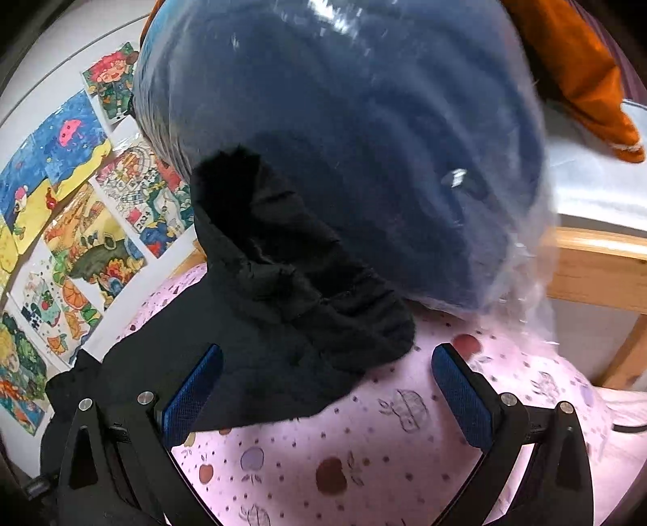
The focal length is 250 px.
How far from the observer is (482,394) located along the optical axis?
2.63 inches

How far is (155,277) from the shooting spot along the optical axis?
65.8 centimetres

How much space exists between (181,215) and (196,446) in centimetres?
71.4

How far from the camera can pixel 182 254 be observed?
2.323ft

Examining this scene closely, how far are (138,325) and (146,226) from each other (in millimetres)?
323

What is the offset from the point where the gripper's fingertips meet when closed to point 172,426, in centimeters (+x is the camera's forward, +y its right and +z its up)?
(-7.0, -5.2, -1.5)

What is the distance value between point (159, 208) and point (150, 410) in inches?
30.51

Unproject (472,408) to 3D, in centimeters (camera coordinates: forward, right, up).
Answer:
(6.8, 5.1, -4.8)

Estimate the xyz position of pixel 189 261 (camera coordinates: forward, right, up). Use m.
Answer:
(0.696, -0.427, 0.034)

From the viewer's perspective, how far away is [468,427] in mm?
68

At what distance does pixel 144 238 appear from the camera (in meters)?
0.617

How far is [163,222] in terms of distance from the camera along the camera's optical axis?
64.9cm

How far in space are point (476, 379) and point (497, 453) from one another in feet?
0.118

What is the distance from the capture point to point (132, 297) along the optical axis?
0.613 m

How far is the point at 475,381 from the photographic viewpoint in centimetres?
7.5

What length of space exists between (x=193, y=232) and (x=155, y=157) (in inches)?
11.25

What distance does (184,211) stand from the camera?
68.8 cm

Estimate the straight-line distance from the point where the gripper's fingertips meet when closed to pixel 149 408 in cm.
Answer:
9.3

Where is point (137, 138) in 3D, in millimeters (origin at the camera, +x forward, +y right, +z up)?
(526, -588, 416)

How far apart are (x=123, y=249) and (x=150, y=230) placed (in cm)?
10.8
